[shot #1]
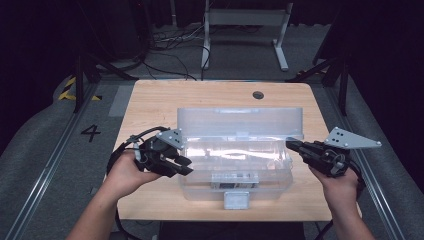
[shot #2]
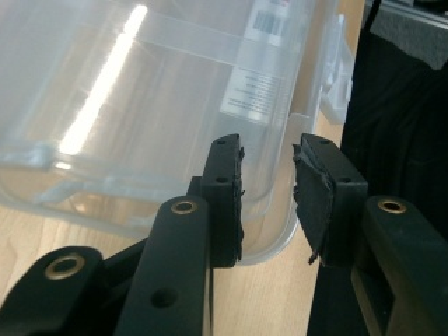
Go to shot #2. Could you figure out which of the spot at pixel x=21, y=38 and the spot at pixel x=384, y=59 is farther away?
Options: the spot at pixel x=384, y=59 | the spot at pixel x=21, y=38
the spot at pixel x=384, y=59
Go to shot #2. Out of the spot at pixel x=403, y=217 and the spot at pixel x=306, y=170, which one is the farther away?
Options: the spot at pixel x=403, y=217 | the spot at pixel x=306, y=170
the spot at pixel x=306, y=170
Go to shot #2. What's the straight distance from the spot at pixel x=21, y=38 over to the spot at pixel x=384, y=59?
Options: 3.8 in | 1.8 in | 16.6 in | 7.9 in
16.6 in
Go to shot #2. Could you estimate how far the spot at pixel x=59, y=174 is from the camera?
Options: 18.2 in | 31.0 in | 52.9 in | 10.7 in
10.7 in
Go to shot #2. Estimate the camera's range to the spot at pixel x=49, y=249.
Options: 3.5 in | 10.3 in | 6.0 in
10.3 in
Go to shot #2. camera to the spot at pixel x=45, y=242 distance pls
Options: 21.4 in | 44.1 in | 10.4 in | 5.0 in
10.4 in
